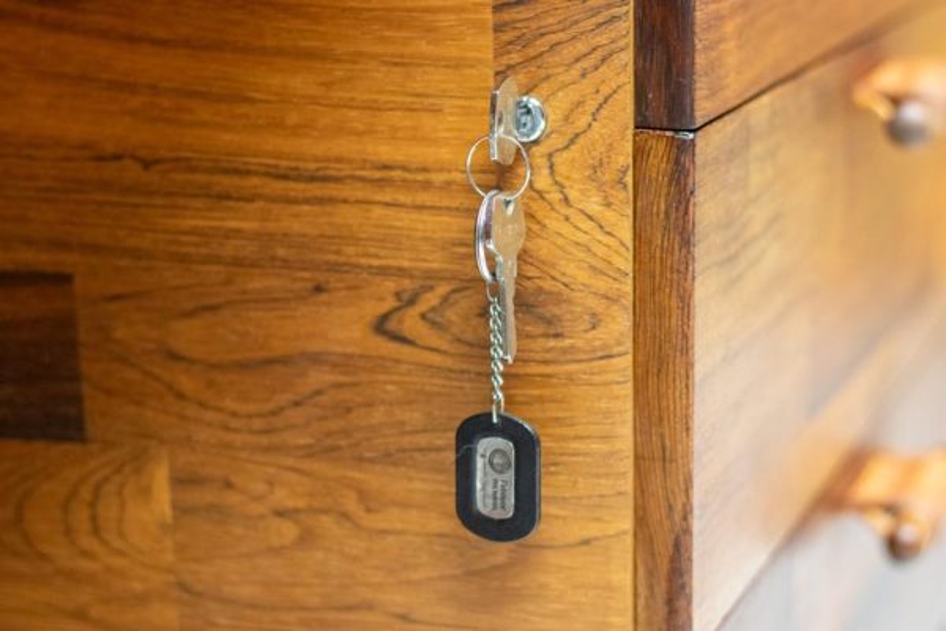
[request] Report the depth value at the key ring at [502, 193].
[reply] 80.3 centimeters
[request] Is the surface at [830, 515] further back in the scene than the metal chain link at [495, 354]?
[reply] yes
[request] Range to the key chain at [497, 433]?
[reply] 81.8 centimeters
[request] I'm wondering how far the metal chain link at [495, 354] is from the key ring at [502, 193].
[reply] 5.3 centimeters
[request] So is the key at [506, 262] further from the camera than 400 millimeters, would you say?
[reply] yes
